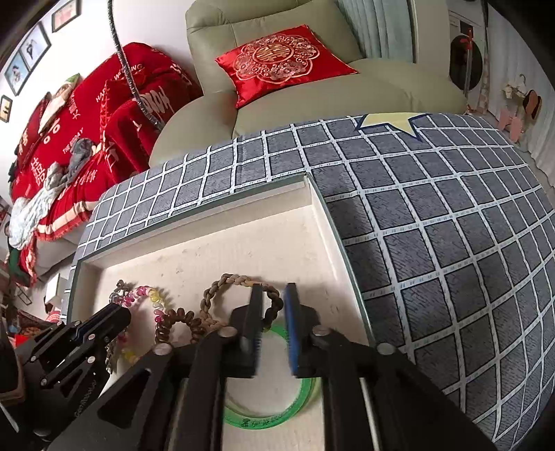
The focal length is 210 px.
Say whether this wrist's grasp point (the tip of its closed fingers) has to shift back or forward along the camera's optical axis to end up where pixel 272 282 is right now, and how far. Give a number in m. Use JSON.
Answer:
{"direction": "forward", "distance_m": 0.021}

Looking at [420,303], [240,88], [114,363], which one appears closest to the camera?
[420,303]

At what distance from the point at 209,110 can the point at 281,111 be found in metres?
0.23

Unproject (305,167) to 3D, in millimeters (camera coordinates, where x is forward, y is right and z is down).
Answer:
(204, 34, -70)

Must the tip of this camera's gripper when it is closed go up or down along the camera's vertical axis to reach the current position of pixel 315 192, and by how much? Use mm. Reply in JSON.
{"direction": "up", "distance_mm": 67}

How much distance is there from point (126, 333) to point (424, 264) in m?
0.26

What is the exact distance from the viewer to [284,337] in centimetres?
12.2

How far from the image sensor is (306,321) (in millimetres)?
85

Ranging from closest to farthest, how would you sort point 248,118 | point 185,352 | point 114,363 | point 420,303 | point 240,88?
point 185,352 → point 420,303 → point 114,363 → point 248,118 → point 240,88

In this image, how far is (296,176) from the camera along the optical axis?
0.15 m

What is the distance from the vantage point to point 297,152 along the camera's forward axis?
22.2 cm

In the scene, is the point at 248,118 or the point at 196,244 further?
the point at 248,118

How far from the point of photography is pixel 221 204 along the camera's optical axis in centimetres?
16.3

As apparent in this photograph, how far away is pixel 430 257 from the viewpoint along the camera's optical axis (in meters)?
0.13

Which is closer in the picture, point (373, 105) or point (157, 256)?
point (157, 256)

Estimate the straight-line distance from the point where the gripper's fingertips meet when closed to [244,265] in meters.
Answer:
0.04

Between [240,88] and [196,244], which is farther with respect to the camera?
[240,88]

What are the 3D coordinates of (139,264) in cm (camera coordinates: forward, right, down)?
(19.4, -14.0, 3.0)

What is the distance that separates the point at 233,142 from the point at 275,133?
57mm

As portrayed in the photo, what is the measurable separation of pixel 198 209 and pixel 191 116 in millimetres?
522

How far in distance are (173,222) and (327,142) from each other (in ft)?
0.60

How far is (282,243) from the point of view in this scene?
16.5cm

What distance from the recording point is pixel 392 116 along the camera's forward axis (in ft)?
0.72

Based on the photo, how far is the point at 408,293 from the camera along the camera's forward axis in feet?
0.40

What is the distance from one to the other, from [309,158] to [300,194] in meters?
0.07

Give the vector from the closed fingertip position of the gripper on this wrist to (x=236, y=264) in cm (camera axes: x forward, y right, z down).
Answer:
(3.6, -2.9, -1.5)

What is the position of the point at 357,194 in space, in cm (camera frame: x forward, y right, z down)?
(17.3, 7.4, -3.7)
